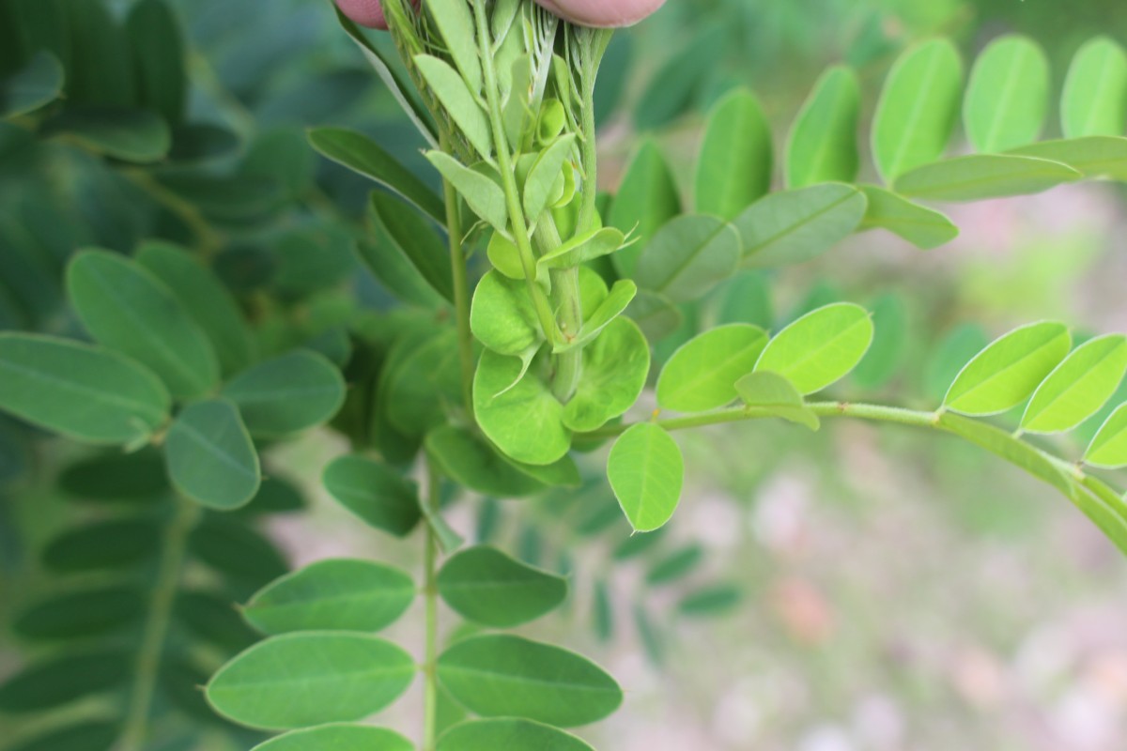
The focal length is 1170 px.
- farther one between the spot at pixel (555, 421) and the spot at pixel (118, 355): spot at pixel (118, 355)
- the green leaflet at pixel (310, 679) camera depth (mm): 174
- the spot at pixel (470, 571) distance from viewpoint (mm): 189
- measured depth of the spot at pixel (635, 497) (mm): 152
